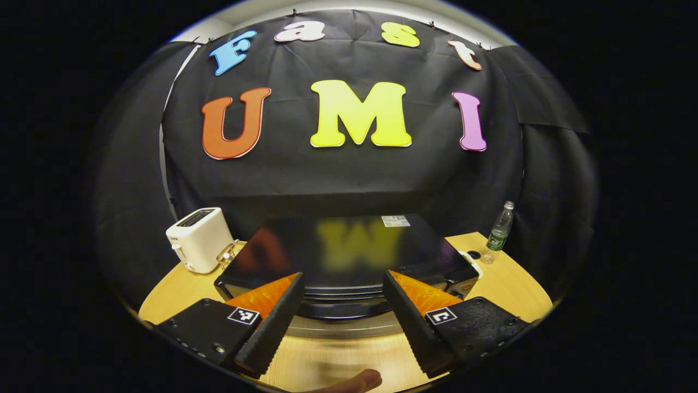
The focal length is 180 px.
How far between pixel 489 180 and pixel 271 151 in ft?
2.786

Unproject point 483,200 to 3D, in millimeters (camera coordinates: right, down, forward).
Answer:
(581, 2, 575)

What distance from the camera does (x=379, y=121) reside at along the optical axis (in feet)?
1.609

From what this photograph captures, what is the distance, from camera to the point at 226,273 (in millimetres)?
153

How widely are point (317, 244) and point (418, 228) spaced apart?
0.531 feet

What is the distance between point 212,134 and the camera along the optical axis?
0.451m

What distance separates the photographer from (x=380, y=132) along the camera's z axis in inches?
19.54

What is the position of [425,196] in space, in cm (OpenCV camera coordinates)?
(26.5, -1.5, 54.9)

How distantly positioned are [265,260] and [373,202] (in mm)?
401

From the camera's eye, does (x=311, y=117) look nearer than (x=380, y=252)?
No

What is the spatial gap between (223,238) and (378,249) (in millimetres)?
485

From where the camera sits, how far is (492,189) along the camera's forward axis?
1.838 ft

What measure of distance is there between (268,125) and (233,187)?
0.860 ft

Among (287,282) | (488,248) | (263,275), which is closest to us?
(287,282)

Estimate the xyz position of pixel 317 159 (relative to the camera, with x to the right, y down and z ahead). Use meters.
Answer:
(-0.089, -0.137, 0.502)

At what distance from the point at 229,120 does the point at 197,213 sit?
37.3cm

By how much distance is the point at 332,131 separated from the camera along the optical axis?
0.488 metres

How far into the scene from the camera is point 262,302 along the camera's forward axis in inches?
3.26

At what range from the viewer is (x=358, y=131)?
49.3 centimetres

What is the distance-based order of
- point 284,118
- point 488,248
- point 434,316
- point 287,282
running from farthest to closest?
point 284,118
point 488,248
point 287,282
point 434,316

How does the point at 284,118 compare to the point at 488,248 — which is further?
the point at 284,118

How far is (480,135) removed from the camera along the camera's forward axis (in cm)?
48.0

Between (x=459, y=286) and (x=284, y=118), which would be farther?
(x=284, y=118)
